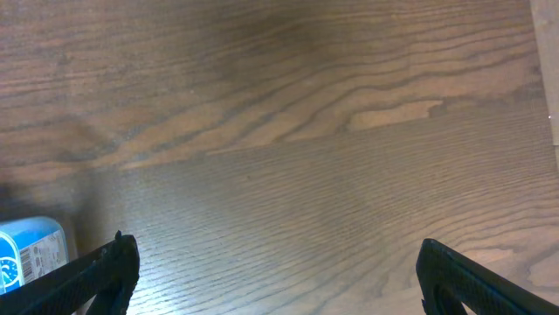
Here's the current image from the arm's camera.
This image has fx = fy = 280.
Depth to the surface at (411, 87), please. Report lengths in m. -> 0.315 m.
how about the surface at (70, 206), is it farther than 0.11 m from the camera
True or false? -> True.
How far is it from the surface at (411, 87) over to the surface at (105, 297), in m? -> 0.329 m.
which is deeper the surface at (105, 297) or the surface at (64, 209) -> The surface at (64, 209).
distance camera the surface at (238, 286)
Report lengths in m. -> 0.270 m.
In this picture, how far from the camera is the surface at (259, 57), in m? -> 0.279 m.
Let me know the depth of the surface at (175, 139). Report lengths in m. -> 0.260 m.
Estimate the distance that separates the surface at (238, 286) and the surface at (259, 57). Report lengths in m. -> 0.223 m.
